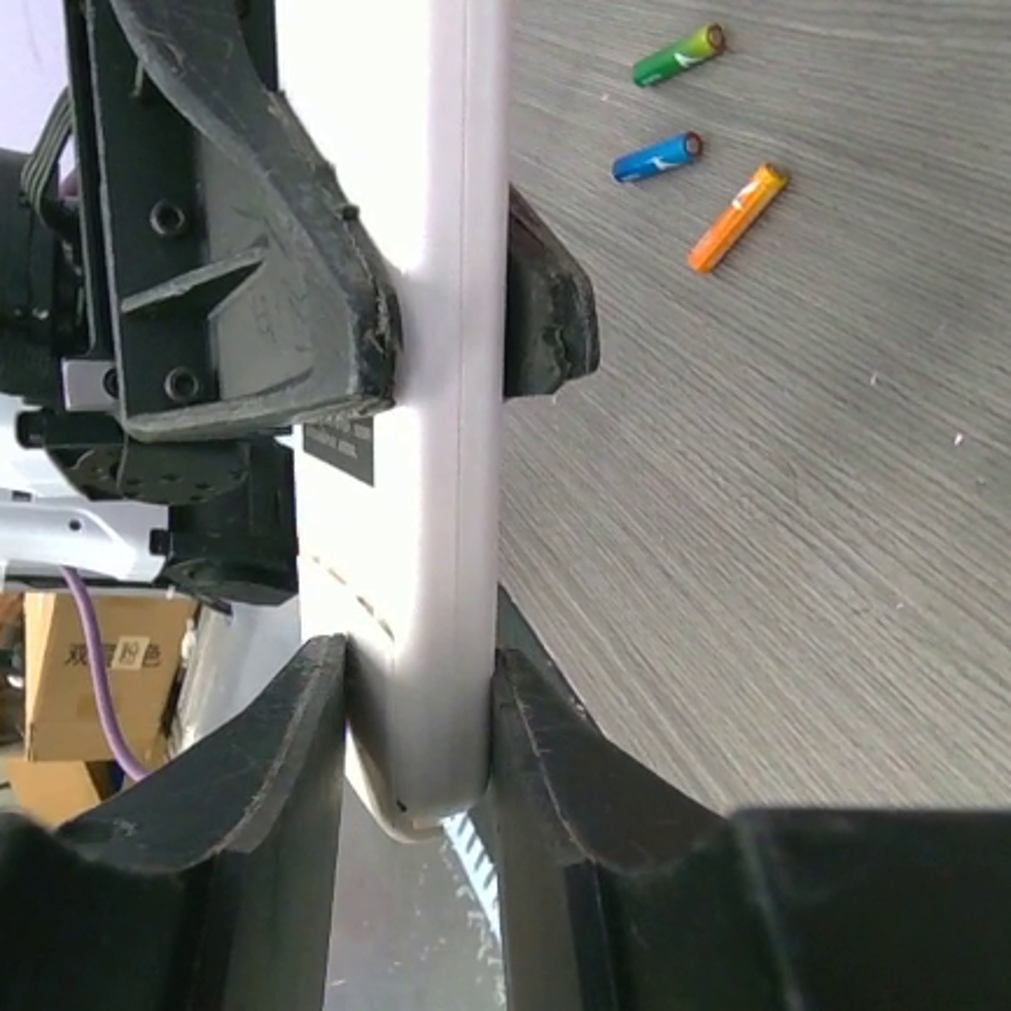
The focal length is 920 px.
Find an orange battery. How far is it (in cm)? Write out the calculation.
Location: (767, 183)
Endpoints: (692, 268), (778, 169)
Apparent size = √((778 - 692)² + (268 - 169)²) = 131 px
Physical size ≈ 4.3 cm
Depth = focal length · physical size / apparent size = 920 · 4.3 / 131 = 30.2 cm
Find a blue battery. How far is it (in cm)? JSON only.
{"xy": [678, 150], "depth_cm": 34.2}
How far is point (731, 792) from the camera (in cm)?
31.5
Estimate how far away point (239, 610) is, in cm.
80.8
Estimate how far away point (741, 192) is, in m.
0.314
